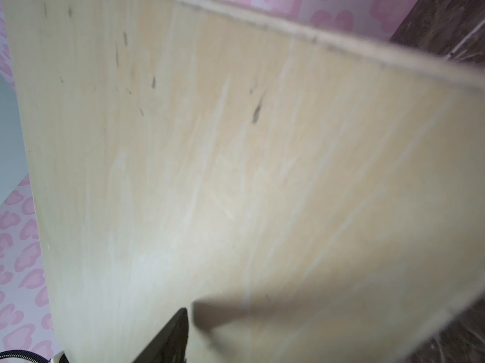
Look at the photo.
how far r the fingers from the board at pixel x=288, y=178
I estimate 6.4 cm.

